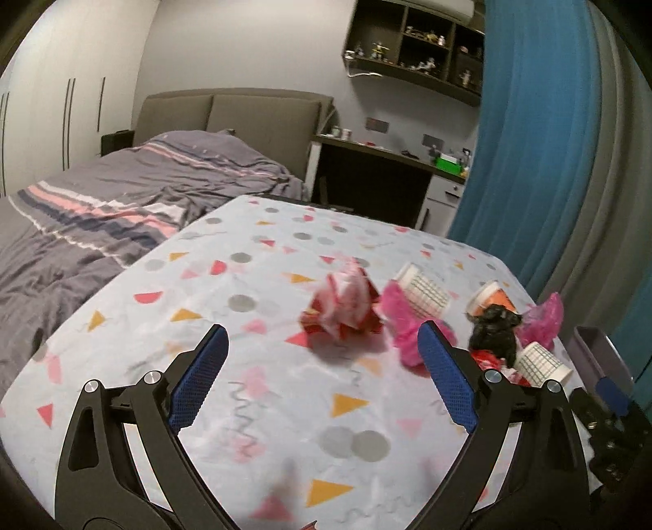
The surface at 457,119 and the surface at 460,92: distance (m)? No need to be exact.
0.28
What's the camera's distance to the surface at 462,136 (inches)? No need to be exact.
62
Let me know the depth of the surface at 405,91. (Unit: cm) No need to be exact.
149
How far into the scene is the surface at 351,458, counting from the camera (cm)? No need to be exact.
15
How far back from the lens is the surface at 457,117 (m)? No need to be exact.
1.51
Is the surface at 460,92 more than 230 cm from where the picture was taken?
No
